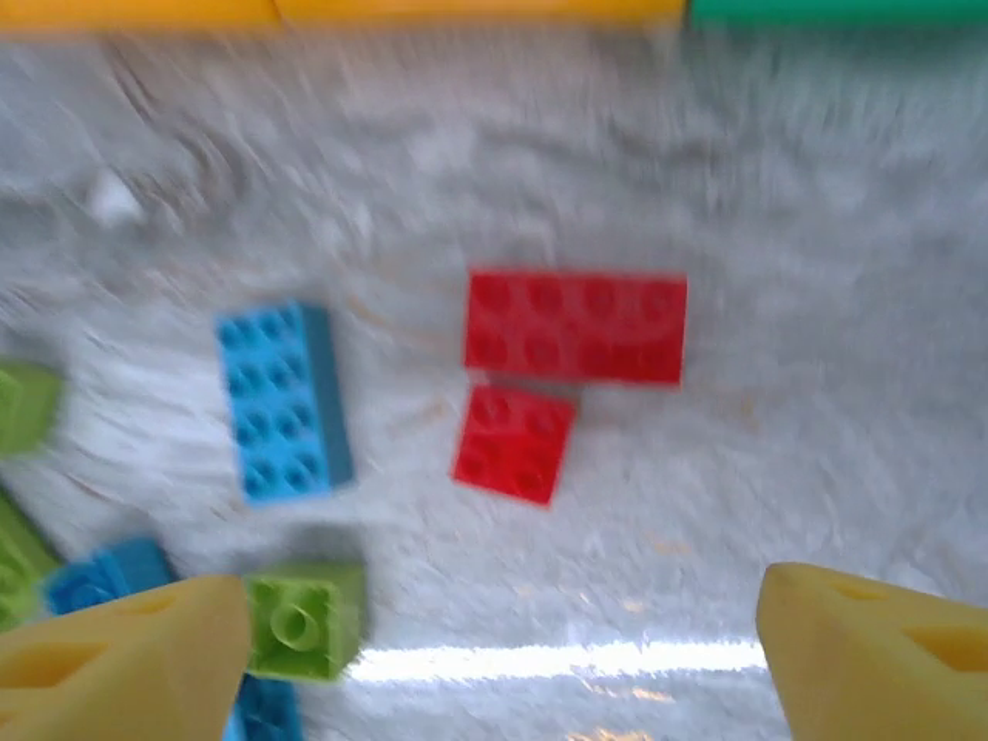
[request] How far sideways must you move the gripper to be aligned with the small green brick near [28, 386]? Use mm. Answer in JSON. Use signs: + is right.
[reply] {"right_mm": -174}
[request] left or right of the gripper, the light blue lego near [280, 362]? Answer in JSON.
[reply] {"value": "left"}
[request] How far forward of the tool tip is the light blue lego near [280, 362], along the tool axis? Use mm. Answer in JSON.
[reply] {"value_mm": 106}
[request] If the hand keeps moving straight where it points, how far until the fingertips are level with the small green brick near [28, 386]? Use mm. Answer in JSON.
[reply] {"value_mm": 129}
